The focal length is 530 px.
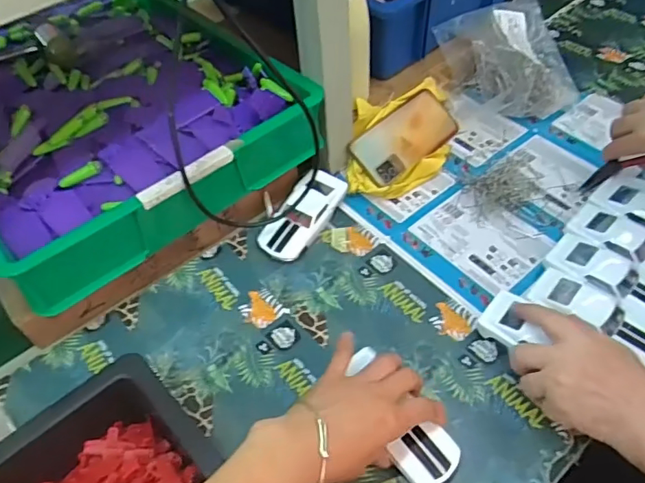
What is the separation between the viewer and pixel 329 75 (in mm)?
583

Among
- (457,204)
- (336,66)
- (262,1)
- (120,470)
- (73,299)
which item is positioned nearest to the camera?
(120,470)

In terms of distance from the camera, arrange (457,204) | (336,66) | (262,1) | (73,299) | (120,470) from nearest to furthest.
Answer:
(120,470)
(73,299)
(336,66)
(457,204)
(262,1)

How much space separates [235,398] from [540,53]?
1.994 ft

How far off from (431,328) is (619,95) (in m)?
0.47

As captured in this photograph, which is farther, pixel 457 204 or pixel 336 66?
pixel 457 204

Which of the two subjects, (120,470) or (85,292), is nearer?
(120,470)

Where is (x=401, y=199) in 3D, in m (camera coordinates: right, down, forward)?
(0.099, -0.053, 0.663)

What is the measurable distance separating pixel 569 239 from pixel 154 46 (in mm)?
560

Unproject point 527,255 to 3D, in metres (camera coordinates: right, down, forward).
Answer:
(0.230, 0.016, 0.592)

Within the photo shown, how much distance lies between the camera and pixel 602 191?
2.038 feet

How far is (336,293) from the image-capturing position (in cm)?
58.1

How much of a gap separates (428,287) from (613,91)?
44.1cm

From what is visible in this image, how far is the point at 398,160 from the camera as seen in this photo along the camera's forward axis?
2.217 feet

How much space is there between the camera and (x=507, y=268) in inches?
23.16

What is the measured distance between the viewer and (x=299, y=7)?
0.53 metres

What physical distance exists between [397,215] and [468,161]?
0.13 m

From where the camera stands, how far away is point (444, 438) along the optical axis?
1.499 ft

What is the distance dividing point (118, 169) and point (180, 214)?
0.08 m

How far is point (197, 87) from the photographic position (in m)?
0.60

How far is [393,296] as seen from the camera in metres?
0.57

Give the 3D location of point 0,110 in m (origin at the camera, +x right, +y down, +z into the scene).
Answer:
(-0.390, -0.158, 0.636)

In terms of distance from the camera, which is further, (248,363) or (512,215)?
(512,215)
